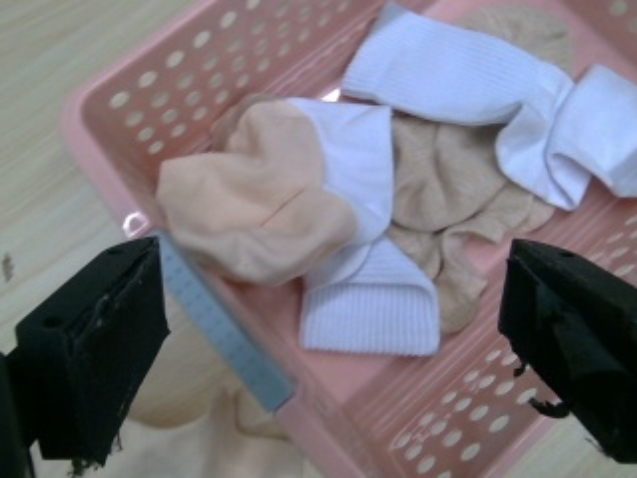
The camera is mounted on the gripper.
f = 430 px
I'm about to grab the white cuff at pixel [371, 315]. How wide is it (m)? 0.065 meters.
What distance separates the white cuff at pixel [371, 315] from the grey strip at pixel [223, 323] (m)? 0.094 meters.
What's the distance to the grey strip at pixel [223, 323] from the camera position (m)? 0.155 meters.
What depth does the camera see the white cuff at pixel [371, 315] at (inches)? 8.7 inches.
